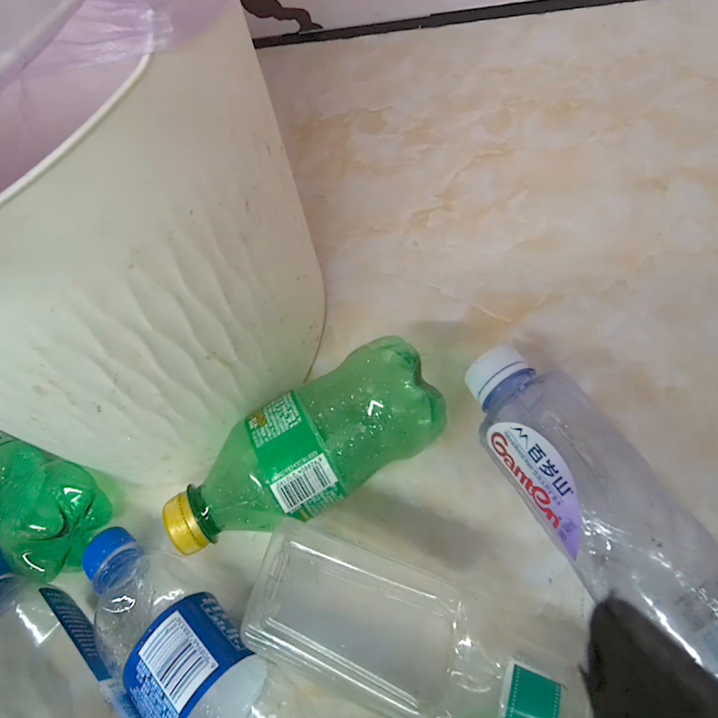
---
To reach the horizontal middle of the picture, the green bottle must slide right.
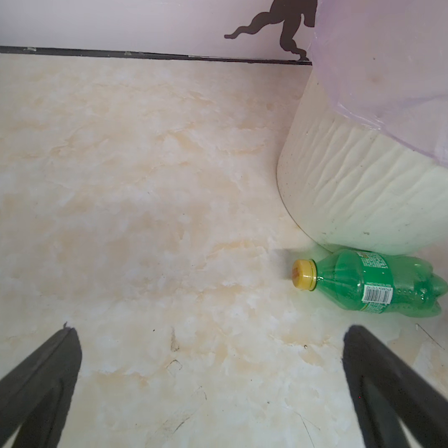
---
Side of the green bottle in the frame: right.
